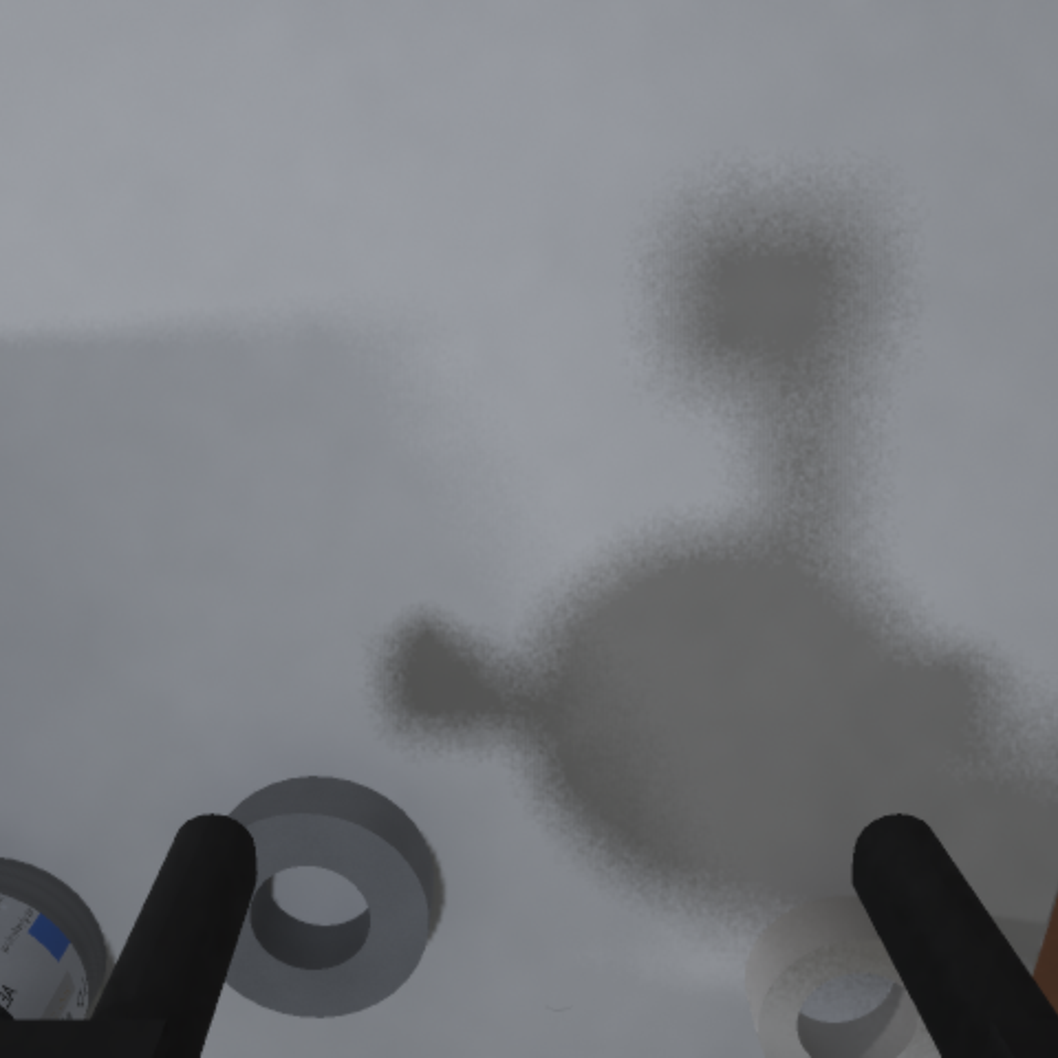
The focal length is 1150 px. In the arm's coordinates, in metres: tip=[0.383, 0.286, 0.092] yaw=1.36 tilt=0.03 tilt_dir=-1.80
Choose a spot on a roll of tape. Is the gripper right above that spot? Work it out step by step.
Roll of tape: pixel (347, 951)
Spot straight below the gripper: (538, 559)
Error right in the picture ≈ -0.051 m
Error up in the picture ≈ -0.108 m
Picture right, in the arm's axes = (cos(yaw), sin(yaw)) = (cos(1.36), sin(1.36)) = (0.209, 0.978)
Picture up, in the arm's axes = (-sin(yaw), cos(yaw)) = (-0.978, 0.209)
Move = error right × picture right + error up × picture up = -0.051 × (0.209, 0.978) + (-0.108) × (-0.978, 0.209) = (0.095, -0.072) m
New position = tip + move = (0.383, 0.286) + (0.095, -0.072) = (0.478, 0.214) m
Length of the move = √(0.095² + (-0.072)²) = 0.119 m
Lined up (within 0.02 m)? 0.119 ≥ 0.02, so no
